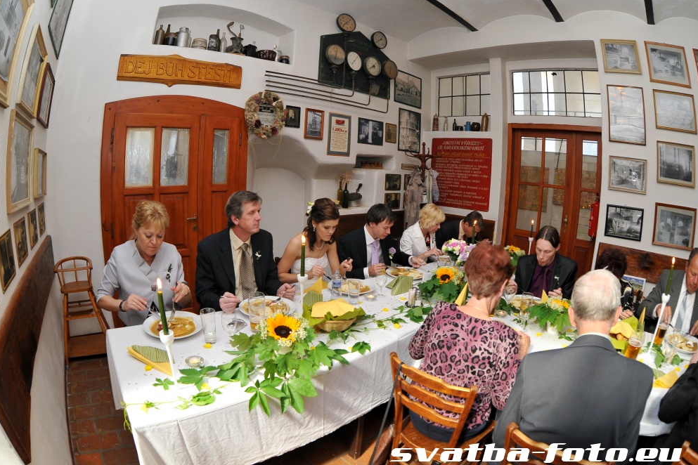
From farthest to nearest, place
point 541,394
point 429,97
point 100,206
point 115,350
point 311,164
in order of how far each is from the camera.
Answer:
point 429,97 > point 311,164 > point 100,206 > point 115,350 > point 541,394

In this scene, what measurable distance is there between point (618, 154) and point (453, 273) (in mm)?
3991

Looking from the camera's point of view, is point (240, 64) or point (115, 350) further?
point (240, 64)

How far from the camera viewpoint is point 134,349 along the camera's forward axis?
2212 millimetres

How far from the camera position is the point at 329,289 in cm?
337

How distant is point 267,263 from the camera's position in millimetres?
3592

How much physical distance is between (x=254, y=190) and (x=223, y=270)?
11.1 ft

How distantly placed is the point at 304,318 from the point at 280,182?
464 centimetres

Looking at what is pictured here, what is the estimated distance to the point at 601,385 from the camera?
1676 mm

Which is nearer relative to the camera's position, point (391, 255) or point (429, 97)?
point (391, 255)

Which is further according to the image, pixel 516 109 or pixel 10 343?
pixel 516 109

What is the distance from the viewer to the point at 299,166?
683 centimetres

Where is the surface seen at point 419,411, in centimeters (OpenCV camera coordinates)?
(36, 92, 215)

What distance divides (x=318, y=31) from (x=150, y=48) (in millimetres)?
2496

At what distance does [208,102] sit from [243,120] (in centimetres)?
49

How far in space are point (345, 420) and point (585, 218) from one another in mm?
6014

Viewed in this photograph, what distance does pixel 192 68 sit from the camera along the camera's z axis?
5.00 m

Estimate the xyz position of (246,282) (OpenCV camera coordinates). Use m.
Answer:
(-0.85, 0.41, 3.48)

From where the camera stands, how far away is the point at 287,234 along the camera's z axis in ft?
23.5

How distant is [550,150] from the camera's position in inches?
280

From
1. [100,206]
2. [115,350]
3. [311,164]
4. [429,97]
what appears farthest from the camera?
[429,97]

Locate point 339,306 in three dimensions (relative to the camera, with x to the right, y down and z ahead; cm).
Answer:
(-6, 46, 261)

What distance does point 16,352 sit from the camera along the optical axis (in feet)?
6.54
